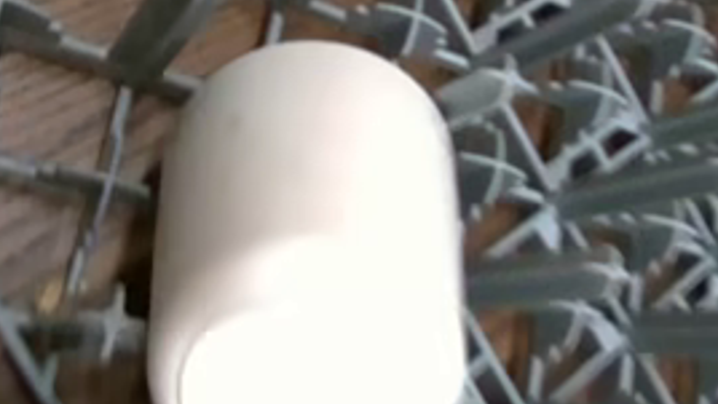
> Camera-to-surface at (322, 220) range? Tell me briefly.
Depth: 15.2 cm.
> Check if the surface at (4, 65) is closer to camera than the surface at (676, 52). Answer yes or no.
yes
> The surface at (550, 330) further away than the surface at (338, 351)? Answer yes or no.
yes
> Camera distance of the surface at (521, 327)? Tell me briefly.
Roughly 29.2 cm from the viewpoint.
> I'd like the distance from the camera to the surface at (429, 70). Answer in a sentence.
The depth is 29.4 cm.
